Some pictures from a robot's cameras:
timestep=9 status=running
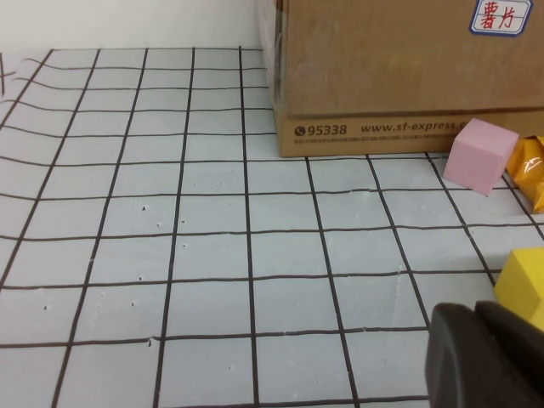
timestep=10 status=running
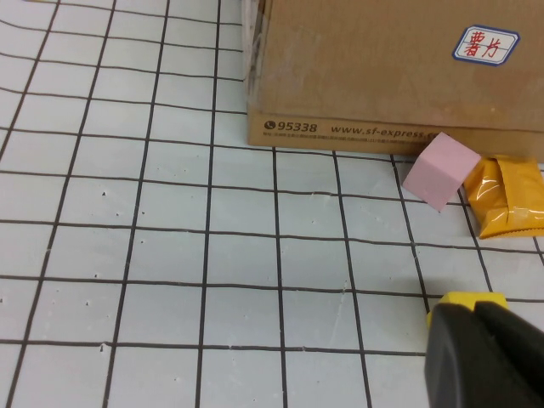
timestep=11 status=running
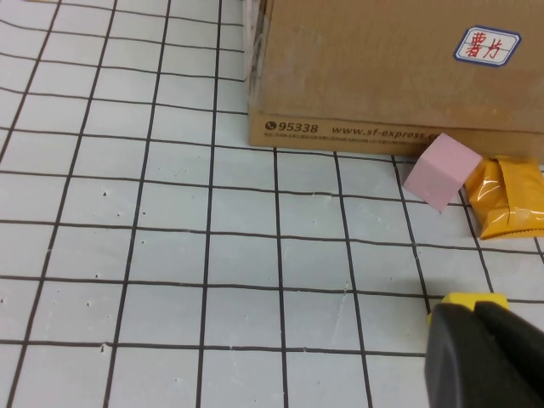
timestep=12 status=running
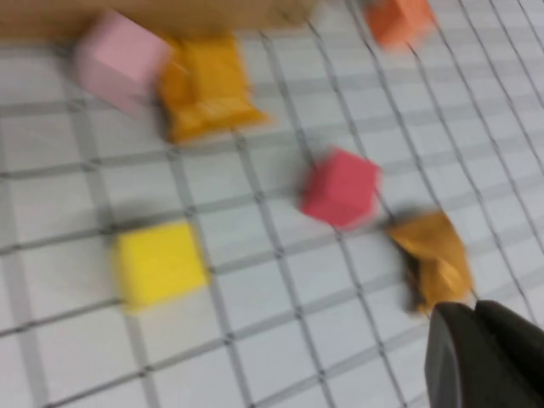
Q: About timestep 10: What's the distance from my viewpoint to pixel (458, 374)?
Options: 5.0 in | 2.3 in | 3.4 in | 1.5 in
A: 3.4 in
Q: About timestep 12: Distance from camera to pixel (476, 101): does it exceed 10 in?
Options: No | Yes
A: Yes
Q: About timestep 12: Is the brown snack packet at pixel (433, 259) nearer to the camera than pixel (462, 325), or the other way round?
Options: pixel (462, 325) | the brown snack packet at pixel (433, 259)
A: pixel (462, 325)
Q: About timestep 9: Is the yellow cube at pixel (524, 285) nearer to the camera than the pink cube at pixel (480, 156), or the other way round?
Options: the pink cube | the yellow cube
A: the yellow cube
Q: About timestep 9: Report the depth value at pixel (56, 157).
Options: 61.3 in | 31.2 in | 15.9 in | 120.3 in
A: 15.9 in
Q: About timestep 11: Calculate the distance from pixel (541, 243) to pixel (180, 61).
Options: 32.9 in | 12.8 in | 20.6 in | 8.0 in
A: 12.8 in
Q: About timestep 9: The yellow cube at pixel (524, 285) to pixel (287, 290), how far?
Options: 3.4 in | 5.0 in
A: 5.0 in
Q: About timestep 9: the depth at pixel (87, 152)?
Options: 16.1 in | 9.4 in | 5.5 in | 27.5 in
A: 16.1 in
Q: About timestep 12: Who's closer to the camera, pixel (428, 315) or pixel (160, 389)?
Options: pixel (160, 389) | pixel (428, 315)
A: pixel (160, 389)
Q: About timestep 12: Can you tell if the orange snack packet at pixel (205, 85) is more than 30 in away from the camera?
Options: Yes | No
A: No
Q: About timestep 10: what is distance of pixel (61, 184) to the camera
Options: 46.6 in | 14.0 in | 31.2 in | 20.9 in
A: 14.0 in
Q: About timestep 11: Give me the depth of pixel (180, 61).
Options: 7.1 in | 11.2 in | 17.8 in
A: 17.8 in
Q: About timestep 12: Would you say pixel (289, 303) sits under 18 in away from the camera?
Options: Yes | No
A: Yes
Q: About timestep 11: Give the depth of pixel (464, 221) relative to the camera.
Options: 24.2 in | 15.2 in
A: 15.2 in
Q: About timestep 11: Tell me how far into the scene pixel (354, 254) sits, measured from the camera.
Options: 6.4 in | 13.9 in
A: 13.9 in
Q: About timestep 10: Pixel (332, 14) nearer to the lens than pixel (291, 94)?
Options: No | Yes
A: Yes
